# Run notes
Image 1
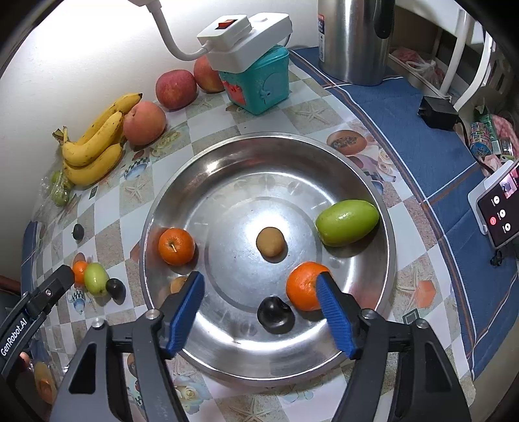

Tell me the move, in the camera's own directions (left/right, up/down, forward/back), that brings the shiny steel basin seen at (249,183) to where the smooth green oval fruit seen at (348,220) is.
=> 79 mm right, then 39 mm down, then 62 mm back
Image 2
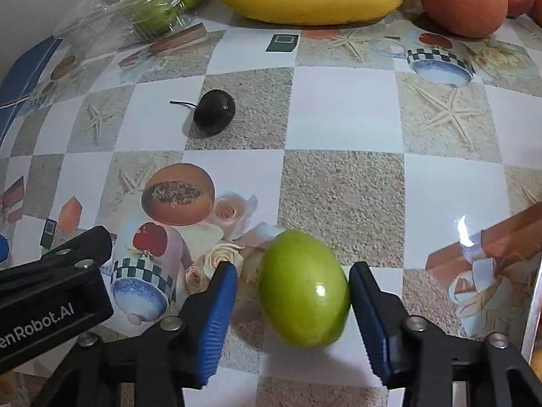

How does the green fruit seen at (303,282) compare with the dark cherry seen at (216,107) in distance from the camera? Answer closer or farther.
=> Closer
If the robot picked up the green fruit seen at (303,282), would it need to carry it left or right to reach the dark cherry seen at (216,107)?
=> Left
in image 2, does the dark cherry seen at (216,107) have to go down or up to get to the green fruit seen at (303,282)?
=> Down
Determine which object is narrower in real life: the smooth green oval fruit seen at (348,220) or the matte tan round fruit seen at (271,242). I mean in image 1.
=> The matte tan round fruit
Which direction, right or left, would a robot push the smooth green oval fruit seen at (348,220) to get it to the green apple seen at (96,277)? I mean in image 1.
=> Left
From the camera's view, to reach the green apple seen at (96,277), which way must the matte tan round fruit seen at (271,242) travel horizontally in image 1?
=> Left
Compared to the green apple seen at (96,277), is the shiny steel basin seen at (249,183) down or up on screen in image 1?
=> Up
